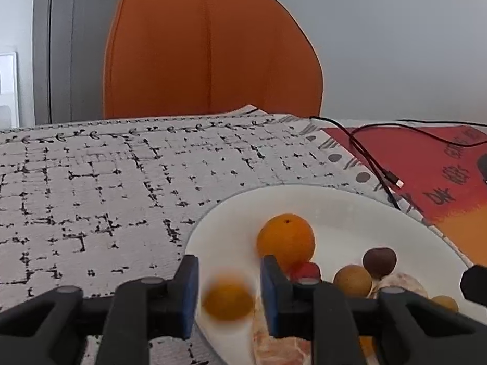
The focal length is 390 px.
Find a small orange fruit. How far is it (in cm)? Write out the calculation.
Location: (286, 237)
Edges: (263, 226), (311, 257)
Span in pixels = sqrt((311 - 263)**2 + (257 - 226)**2) = 57 px
Physical span ~ 3.9 cm
Distance = focal length * physical span / span in pixels = 390 * 3.9 / 57 = 26.7 cm
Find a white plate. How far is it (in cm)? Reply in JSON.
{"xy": [349, 223], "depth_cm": 29.9}
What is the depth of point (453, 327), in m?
0.074
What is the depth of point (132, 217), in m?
0.292
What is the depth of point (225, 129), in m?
0.466
